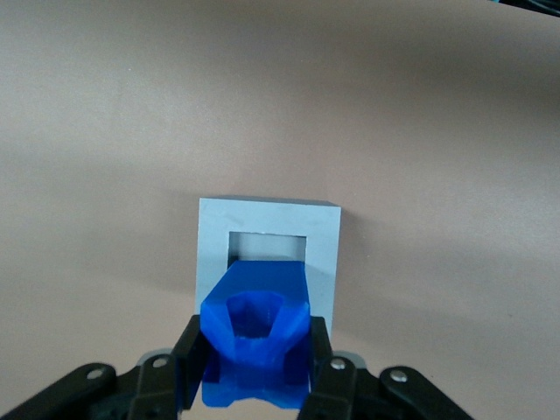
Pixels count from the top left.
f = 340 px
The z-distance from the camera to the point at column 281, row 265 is 20.3 centimetres.
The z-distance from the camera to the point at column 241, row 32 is 28.6 centimetres.
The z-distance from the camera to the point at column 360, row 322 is 29.5 centimetres.
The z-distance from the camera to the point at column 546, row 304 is 28.8 centimetres.
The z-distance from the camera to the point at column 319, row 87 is 28.6 centimetres.
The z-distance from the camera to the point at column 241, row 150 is 29.2 centimetres.
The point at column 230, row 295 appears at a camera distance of 15.0 centimetres.
